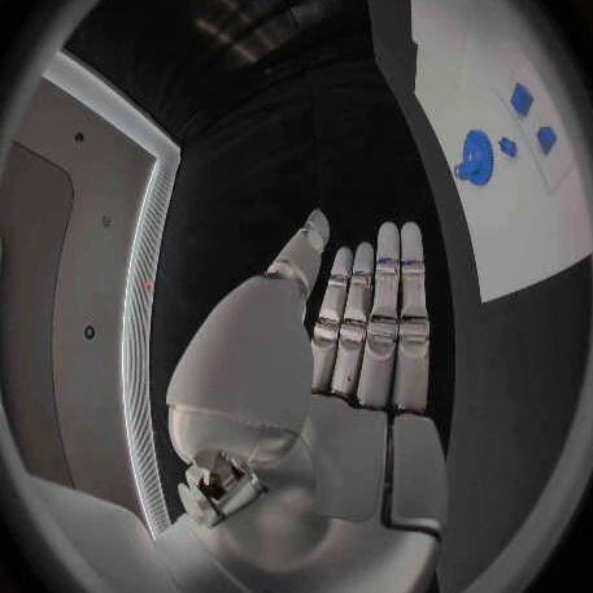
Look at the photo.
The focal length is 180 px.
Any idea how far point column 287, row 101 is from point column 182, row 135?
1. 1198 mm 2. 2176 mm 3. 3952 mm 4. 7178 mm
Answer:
1.
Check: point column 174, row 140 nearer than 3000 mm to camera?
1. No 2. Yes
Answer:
2.
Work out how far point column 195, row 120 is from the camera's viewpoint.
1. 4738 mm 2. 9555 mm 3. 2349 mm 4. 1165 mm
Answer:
4.
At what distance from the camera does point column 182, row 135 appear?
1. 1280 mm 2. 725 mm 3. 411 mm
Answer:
1.
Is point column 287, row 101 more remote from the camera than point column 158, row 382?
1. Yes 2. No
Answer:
2.
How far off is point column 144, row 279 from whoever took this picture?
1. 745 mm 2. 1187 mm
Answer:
2.
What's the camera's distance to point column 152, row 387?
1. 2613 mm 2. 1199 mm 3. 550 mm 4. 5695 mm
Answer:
2.
